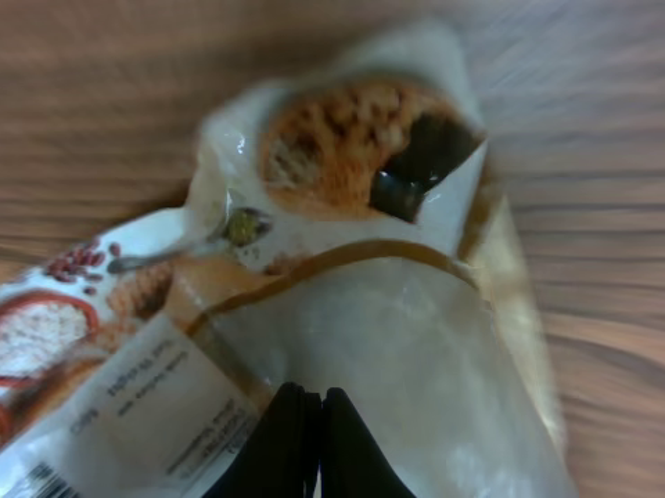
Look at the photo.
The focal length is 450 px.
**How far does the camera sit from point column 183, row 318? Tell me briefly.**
The distance between the lens and point column 183, row 318 is 11.6 centimetres.

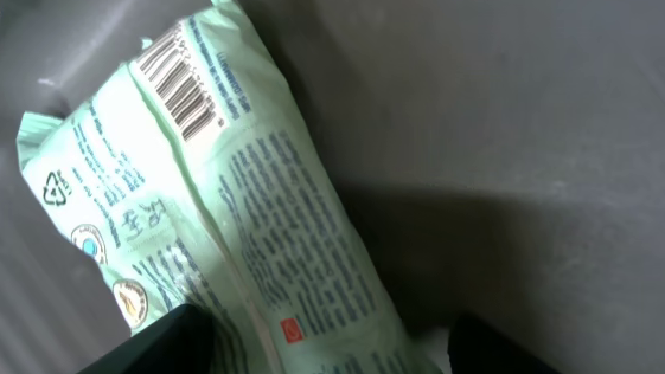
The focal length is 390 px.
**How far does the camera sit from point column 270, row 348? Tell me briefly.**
The distance between the lens and point column 270, row 348 is 8.2 centimetres.

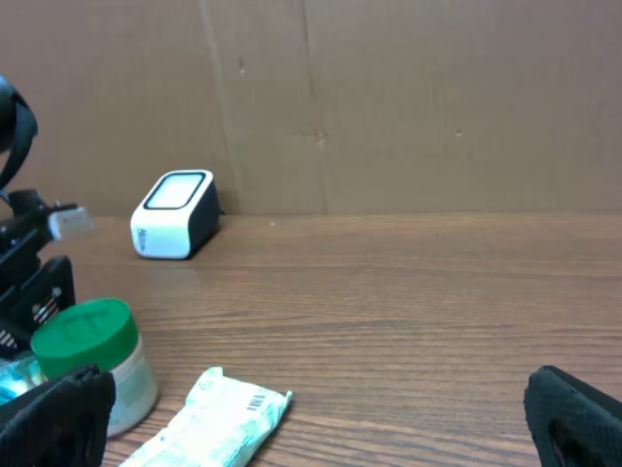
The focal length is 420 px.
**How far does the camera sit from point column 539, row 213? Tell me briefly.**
The distance between the lens and point column 539, row 213 is 56.7 centimetres.

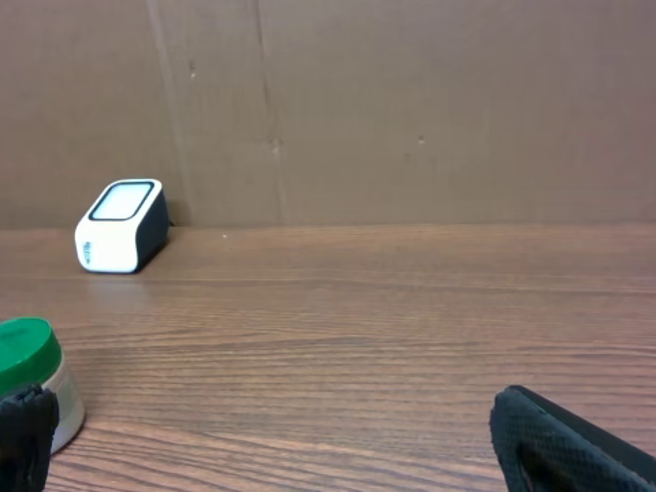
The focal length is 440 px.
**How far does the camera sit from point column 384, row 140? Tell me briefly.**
The distance between the lens and point column 384, row 140 is 58.4 centimetres.

